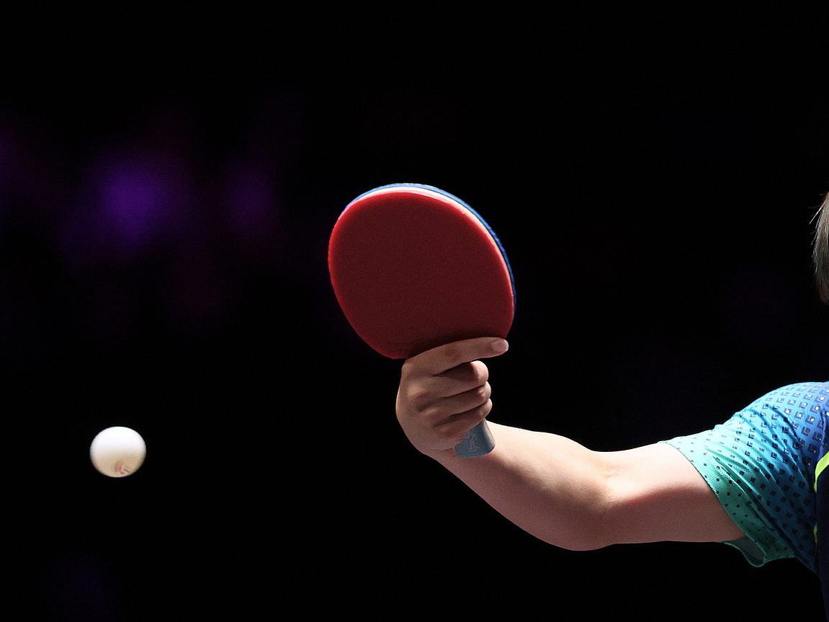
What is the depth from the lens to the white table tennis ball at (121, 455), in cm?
942.6
